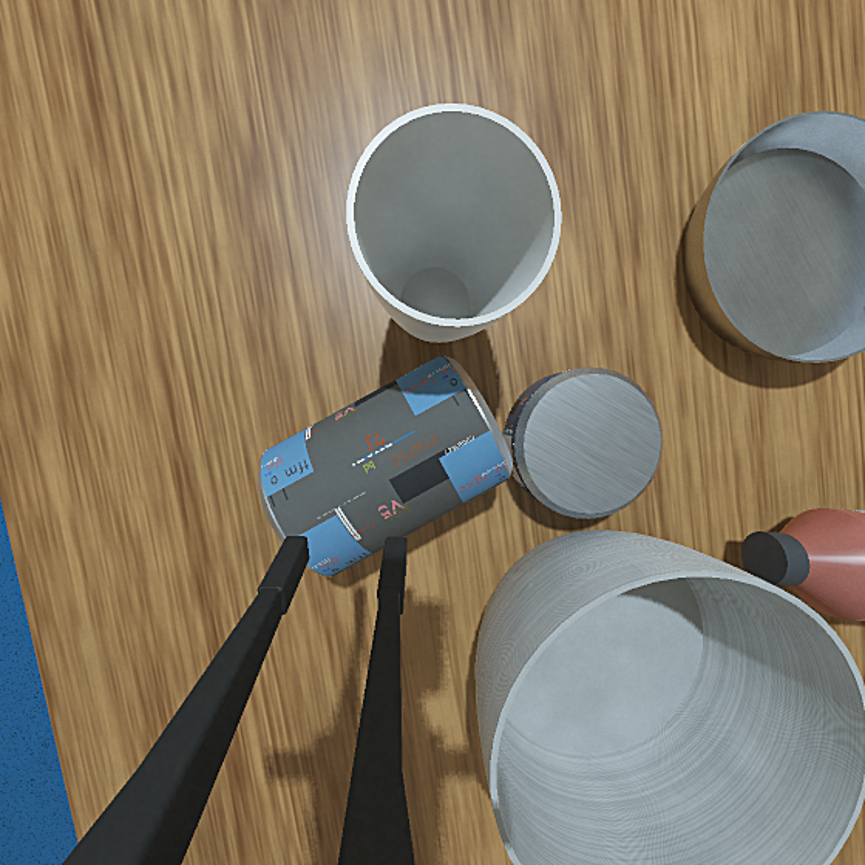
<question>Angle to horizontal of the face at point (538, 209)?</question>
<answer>88°.</answer>
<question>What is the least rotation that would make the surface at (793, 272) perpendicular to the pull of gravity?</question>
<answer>0°.</answer>
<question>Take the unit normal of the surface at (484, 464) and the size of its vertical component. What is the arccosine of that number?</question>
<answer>29°.</answer>
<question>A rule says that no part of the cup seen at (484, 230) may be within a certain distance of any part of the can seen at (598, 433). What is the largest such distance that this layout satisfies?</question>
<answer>5 cm.</answer>
